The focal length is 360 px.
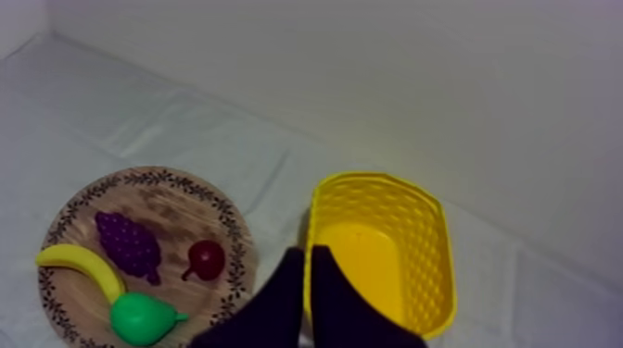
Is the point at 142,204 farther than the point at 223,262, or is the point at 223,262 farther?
the point at 142,204

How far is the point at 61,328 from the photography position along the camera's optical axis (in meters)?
0.33

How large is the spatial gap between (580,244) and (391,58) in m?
0.50

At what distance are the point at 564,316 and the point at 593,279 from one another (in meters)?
0.15

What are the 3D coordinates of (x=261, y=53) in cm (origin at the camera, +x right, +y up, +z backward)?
(-9.7, 20.0, -56.2)

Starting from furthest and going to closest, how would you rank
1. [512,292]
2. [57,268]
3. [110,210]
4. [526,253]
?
[526,253]
[512,292]
[110,210]
[57,268]

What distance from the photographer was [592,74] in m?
0.39

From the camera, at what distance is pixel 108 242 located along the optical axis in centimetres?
38.6

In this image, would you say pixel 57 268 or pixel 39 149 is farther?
pixel 39 149

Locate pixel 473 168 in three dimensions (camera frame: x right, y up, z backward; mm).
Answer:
(248, 10, -553)

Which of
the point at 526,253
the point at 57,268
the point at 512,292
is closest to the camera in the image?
the point at 57,268

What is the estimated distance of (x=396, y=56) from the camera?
1.615ft

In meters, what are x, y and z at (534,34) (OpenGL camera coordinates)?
(0.286, 0.188, -0.396)

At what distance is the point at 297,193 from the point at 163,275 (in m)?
0.23

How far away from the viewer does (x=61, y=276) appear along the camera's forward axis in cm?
36.9

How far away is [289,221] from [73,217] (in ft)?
1.05

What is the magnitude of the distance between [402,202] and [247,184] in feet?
0.75

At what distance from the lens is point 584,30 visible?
0.36 m

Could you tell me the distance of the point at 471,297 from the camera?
1.620ft

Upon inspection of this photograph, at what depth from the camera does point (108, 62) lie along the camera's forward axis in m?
0.64

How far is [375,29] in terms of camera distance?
0.48 metres

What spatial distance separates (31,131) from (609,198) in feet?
3.37

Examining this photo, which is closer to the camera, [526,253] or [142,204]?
[142,204]
